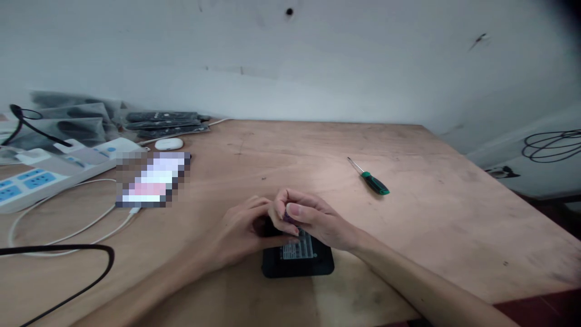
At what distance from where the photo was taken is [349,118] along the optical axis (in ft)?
1.83

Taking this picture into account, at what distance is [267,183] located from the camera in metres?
0.33

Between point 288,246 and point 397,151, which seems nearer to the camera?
point 288,246

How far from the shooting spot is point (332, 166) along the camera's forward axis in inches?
15.11

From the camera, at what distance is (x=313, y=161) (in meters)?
0.39

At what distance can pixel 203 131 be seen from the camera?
1.354 ft

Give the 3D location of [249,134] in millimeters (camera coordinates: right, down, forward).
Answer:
(-124, -122, 442)

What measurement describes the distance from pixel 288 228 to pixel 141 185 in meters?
0.34

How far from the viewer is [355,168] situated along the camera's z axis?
1.275ft

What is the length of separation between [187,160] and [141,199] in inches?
5.44

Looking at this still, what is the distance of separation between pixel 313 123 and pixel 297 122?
0.198 feet

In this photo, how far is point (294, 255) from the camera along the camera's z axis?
22.5cm

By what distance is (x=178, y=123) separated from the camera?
1.309ft

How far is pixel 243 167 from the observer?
35.3cm

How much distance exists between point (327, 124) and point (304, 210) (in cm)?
48.6

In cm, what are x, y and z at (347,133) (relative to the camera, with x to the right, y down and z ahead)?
(20.6, -14.7, 50.8)

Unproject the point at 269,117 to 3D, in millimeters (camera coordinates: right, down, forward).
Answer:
(-68, -212, 487)

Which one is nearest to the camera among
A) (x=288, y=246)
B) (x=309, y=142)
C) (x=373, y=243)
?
(x=373, y=243)

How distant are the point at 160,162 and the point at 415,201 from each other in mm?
607

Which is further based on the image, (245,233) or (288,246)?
(288,246)

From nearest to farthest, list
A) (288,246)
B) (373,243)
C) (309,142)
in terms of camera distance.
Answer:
(373,243) < (288,246) < (309,142)

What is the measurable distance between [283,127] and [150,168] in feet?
1.25
